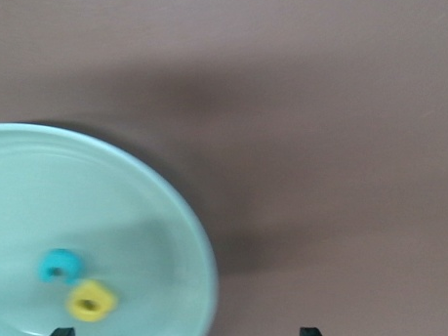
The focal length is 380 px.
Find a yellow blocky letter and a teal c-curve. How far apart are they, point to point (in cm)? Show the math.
Yellow blocky letter: at (91, 300), depth ≈ 24.5 cm
Teal c-curve: at (59, 265), depth ≈ 23.2 cm
Difference across the image ≈ 3.0 cm
Depth difference = 24.5 - 23.2 = 1.3 cm
Distance = sqrt(difference across the image^2 + depth difference^2) = sqrt(3.0^2 + 1.3^2) = 3.3 cm
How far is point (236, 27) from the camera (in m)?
0.196
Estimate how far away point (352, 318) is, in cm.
27.6
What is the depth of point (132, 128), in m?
0.212
